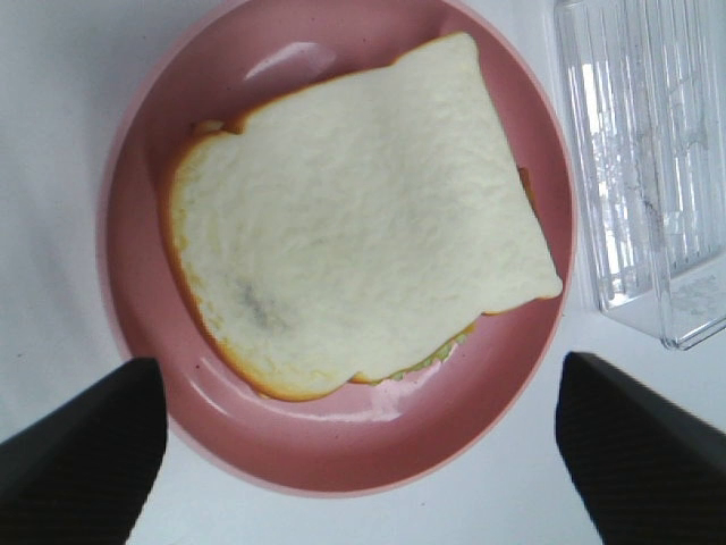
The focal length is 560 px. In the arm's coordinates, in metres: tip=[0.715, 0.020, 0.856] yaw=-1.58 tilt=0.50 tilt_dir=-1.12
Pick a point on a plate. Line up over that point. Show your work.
Plate: at (366, 437)
Where the gripper would land: (260, 311)
Error right in the picture ~ 0.060 m
Error up in the picture ~ -0.073 m
Picture right, in the arm's axes = (cos(yaw), sin(yaw)) = (cos(-1.58), sin(-1.58)) = (-0.009, -1.000)
Picture up, in the arm's axes = (-sin(yaw), cos(yaw)) = (1.000, -0.009)
Move = error right * picture right + error up * picture up = 0.060 * (-0.009, -1.000) + (-0.073) * (1.000, -0.009) = (-0.074, -0.059) m
Target = tip + move = (0.715, 0.020) + (-0.074, -0.059) = (0.641, -0.039) m
Length of the move = sqrt((-0.074)**2 + (-0.059)**2) = 0.095 m
Lined up before moving (within 0.02 m)? 0.095 >= 0.02, so no
